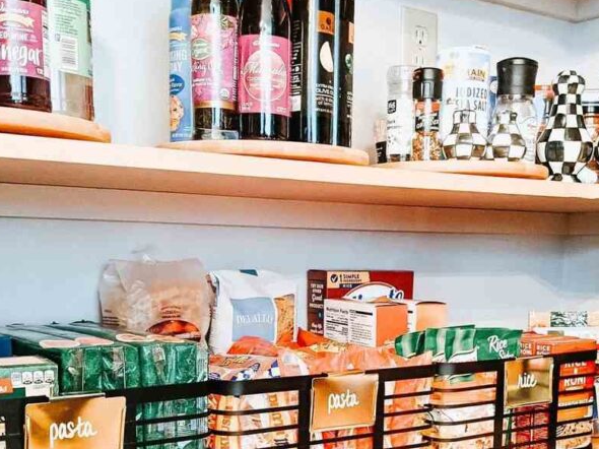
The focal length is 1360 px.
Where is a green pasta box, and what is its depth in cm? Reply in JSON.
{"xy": [169, 436], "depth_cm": 161.1}
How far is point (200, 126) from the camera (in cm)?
164.3
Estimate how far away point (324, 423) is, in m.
1.719
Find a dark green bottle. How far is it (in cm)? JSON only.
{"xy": [343, 40], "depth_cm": 171.2}
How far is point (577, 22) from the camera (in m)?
2.333
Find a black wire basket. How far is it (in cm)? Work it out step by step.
Position in the image: (508, 414)
Endpoints: (424, 437), (593, 389)
Span in pixels = sqrt((593 - 424)^2 + (437 - 389)^2) = 176 px
Real span ≈ 24.7 cm
Distance = focal length * real span / span in pixels = 1360 * 24.7 / 176 = 190.9 cm
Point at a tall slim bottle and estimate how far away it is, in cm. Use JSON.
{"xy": [264, 40], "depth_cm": 163.5}
